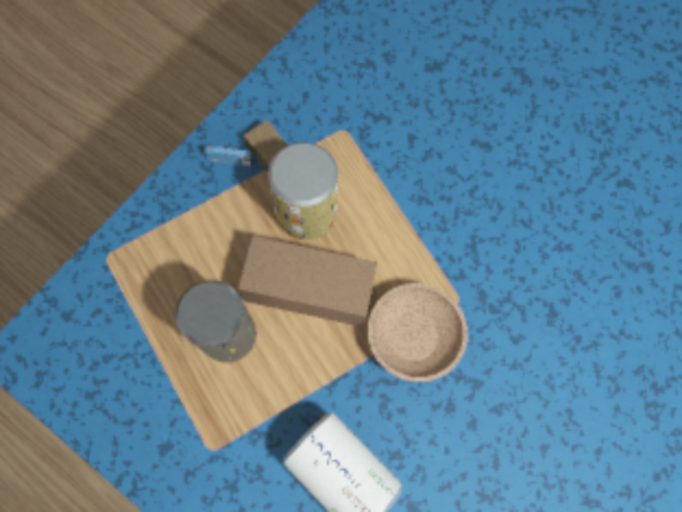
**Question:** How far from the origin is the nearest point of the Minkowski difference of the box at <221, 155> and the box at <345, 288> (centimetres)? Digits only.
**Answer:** 11

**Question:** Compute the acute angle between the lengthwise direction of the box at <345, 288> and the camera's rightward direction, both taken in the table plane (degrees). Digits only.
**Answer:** 12

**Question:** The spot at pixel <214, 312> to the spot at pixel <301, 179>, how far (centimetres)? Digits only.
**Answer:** 17

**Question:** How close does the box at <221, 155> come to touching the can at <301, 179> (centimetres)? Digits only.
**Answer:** 6

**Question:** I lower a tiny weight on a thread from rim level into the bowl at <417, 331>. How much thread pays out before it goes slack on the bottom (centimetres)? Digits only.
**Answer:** 3

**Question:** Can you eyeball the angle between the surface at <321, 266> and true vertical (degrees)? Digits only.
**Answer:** 90

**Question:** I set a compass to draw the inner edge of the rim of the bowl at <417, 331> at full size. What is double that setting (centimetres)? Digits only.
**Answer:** 10

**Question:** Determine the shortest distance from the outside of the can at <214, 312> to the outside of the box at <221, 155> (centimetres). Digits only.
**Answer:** 18

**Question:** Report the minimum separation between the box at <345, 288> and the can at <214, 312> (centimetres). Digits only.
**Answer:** 1

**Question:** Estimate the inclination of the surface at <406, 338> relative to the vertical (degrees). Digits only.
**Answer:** 90

